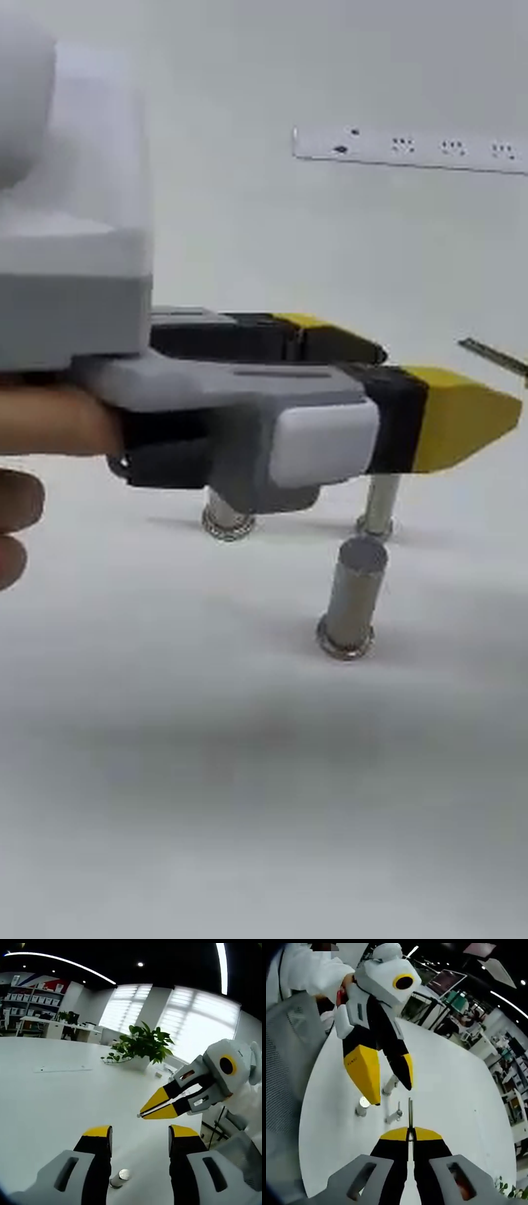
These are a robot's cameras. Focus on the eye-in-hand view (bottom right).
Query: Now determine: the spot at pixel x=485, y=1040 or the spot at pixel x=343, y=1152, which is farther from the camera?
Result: The spot at pixel x=485, y=1040.
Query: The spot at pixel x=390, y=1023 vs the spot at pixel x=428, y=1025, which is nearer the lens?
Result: The spot at pixel x=390, y=1023.
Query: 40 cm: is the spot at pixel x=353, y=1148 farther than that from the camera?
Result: Nope.
